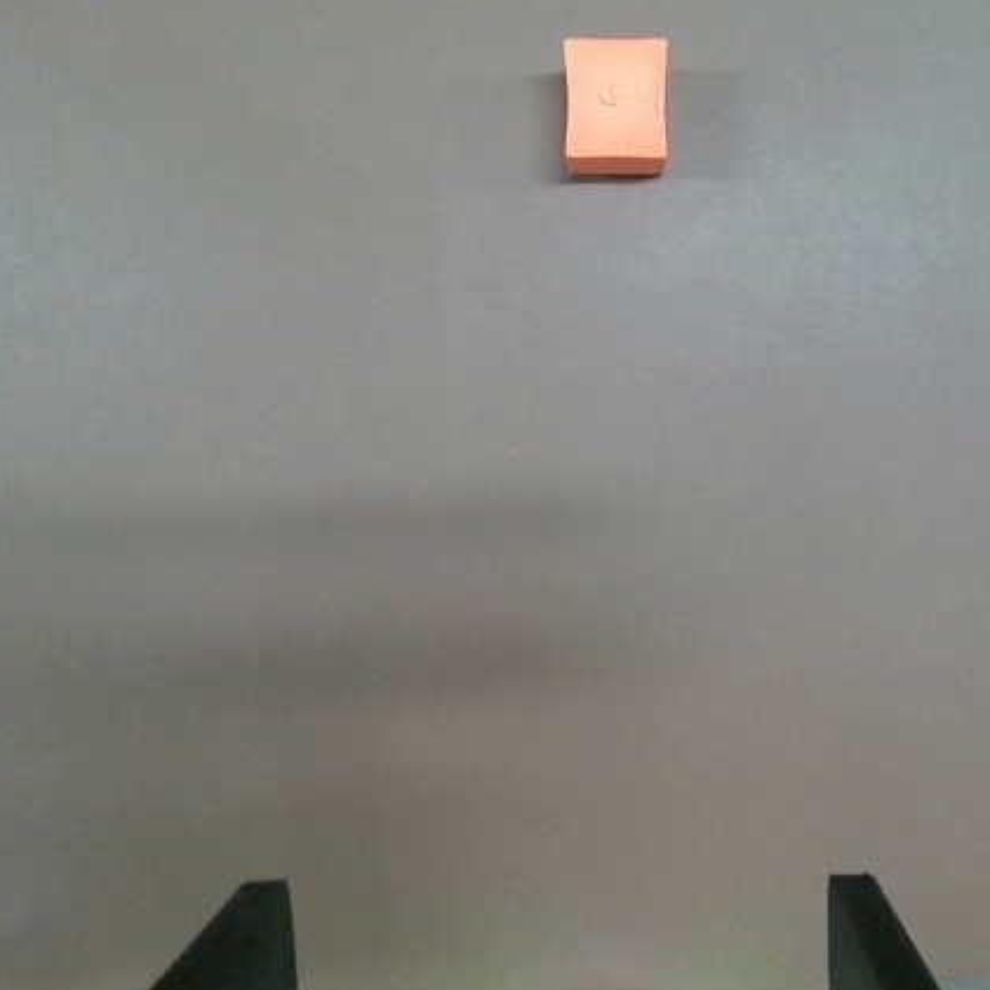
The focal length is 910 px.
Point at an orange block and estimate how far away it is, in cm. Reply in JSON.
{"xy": [619, 104], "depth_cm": 53.4}
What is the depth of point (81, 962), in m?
0.70
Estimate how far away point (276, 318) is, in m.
0.59
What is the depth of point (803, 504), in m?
0.61
